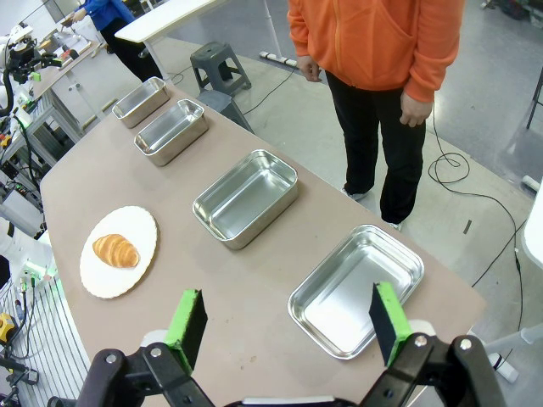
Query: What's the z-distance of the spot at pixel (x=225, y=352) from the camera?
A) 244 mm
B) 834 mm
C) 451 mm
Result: C)
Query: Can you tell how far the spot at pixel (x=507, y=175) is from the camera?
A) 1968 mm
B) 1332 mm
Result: B)
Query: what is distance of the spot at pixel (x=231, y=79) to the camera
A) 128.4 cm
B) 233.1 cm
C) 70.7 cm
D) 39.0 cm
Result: B)
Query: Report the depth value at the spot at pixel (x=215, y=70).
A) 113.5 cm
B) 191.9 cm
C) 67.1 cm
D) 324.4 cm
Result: B)
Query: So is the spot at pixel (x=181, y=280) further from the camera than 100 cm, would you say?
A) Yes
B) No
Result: B)
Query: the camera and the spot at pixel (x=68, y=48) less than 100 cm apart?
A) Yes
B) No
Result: B)
